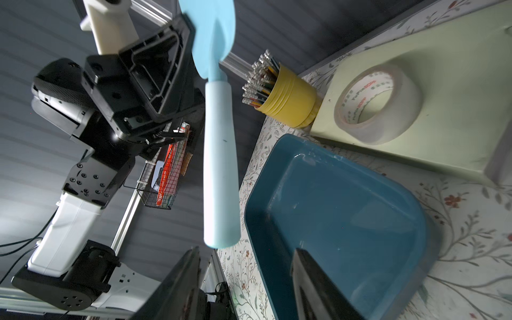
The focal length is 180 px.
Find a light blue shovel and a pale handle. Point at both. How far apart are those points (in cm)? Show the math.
Light blue shovel: at (210, 15), depth ≈ 11.3 cm
Pale handle: at (219, 168), depth ≈ 10.8 cm
Difference across the image ≈ 9.0 cm
Depth difference = 11.3 - 10.8 = 0.5 cm
Straight-line distance = √(difference across the image² + depth difference²) = √(9.0² + 0.5²) = 9.0 cm
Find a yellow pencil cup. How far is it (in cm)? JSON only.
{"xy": [292, 103], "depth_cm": 41.0}
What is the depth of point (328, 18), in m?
0.462
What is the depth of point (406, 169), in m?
0.252
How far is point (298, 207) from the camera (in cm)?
40.8
